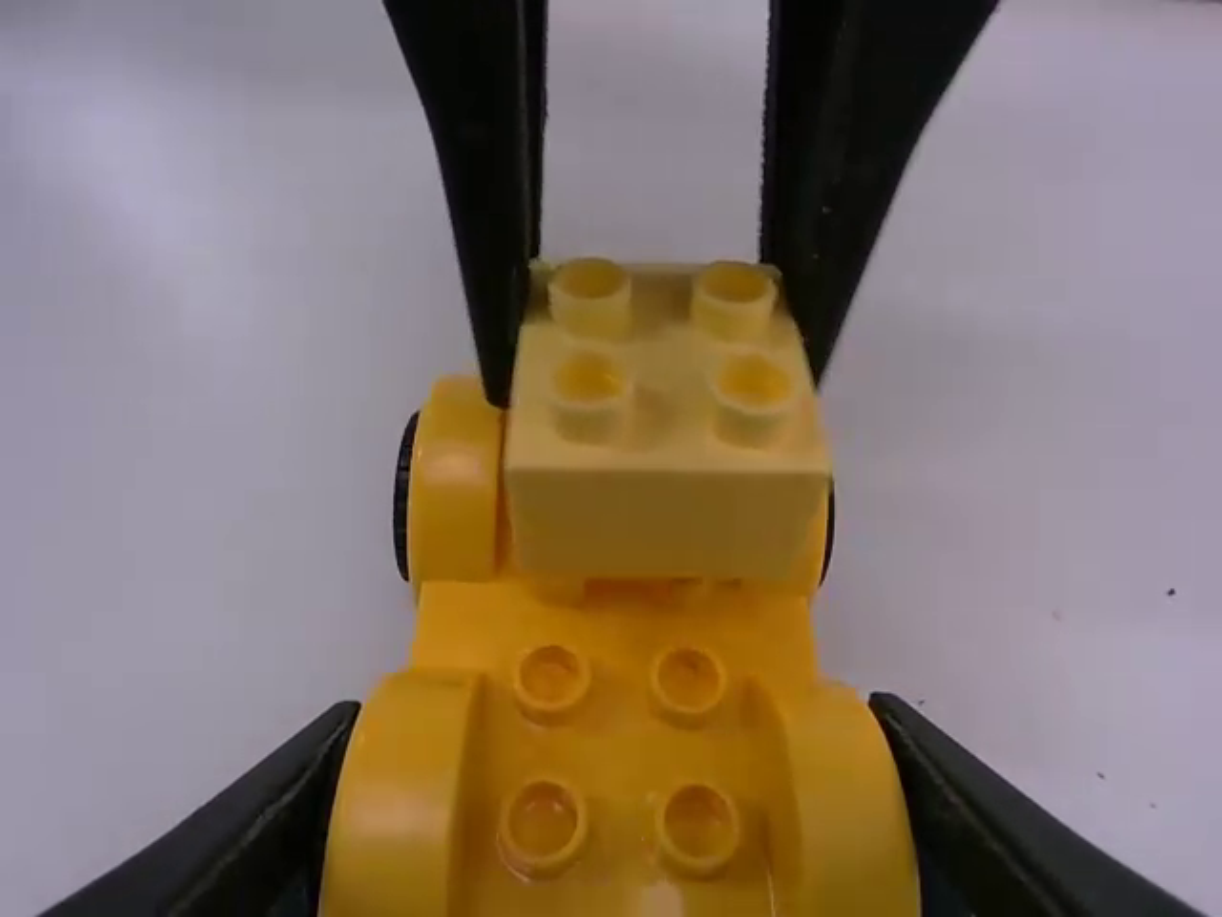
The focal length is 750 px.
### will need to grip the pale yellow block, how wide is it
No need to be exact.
3 cm

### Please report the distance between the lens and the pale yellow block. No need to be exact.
8 cm

